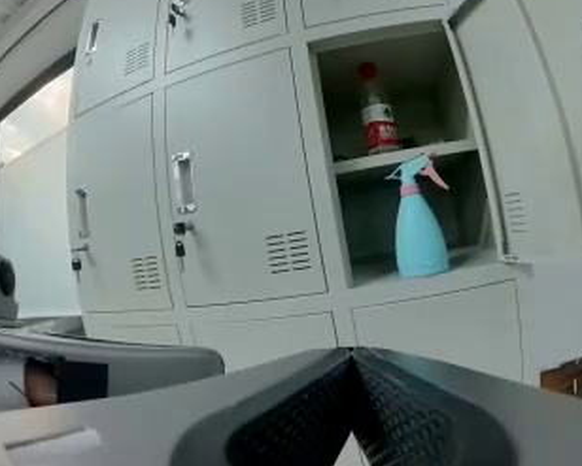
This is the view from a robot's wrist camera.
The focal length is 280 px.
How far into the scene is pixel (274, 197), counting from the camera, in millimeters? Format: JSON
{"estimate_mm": 453}
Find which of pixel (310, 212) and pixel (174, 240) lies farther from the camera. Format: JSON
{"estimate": "pixel (174, 240)"}
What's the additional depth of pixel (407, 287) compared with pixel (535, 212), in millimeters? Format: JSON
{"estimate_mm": 116}
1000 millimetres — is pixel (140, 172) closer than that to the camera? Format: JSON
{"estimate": true}
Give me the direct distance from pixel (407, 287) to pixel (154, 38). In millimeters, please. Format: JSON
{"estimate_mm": 693}
